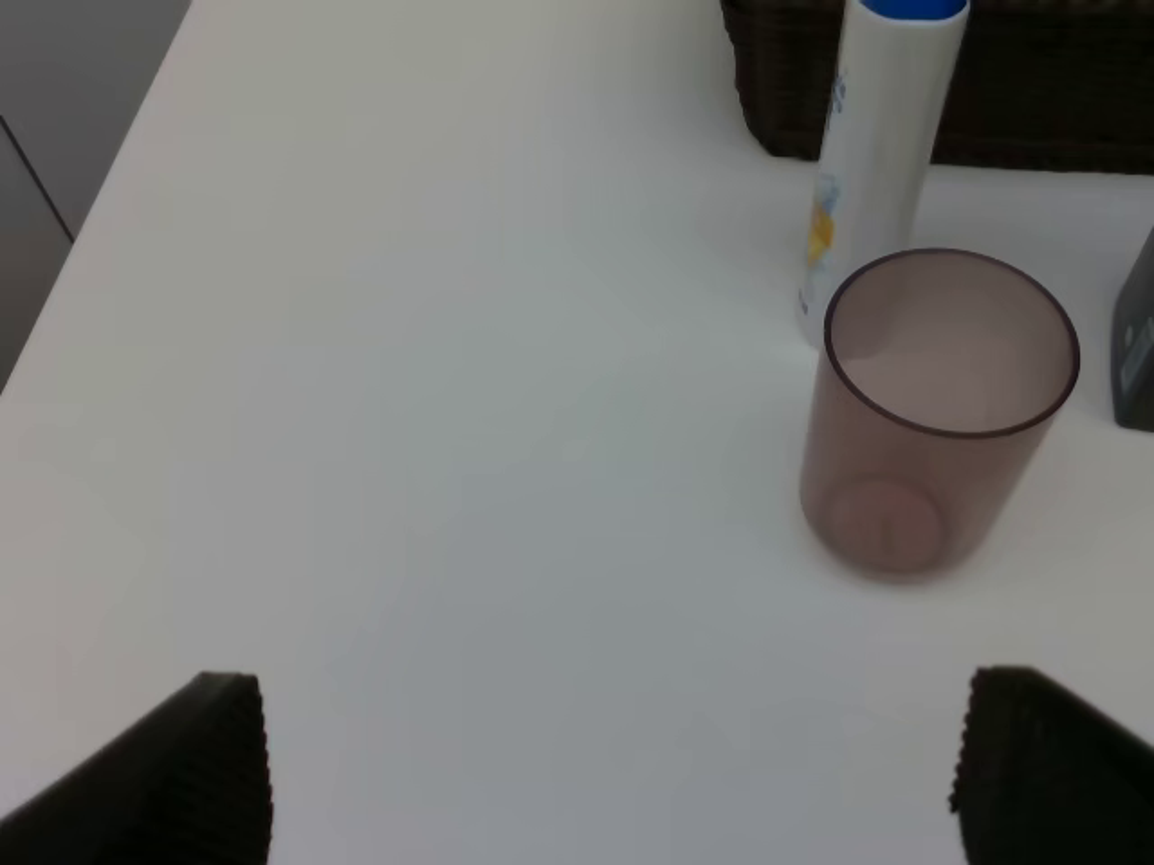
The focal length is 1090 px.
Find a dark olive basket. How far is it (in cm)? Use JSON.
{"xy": [1052, 91], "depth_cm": 45.9}
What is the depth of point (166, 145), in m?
0.54
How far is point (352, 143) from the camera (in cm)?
53.2
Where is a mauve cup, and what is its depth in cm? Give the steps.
Position in the image: (947, 370)
Opposite edges: (831, 548), (999, 264)
Apparent span = √((999 − 831)² + (548 − 264)²) = 330 px
True span ≈ 10.7 cm
Depth = focal length × true span ÷ apparent span = 1090 × 10.7 ÷ 330 = 35.3 cm
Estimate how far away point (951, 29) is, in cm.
35.0
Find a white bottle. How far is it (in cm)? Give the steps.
Position in the image: (898, 44)
Opposite edges: (821, 161), (923, 178)
Apparent span = √((923 − 821)² + (178 − 161)²) = 103 px
True span ≈ 3.6 cm
Depth = focal length × true span ÷ apparent span = 1090 × 3.6 ÷ 103 = 38.1 cm
